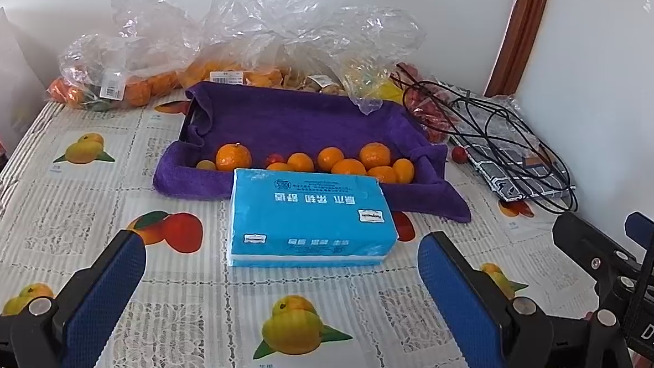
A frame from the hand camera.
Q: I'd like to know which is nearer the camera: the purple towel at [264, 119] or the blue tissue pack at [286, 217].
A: blue tissue pack
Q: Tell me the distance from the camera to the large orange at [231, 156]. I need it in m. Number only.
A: 0.384
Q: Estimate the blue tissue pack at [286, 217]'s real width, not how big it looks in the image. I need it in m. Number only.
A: 0.093
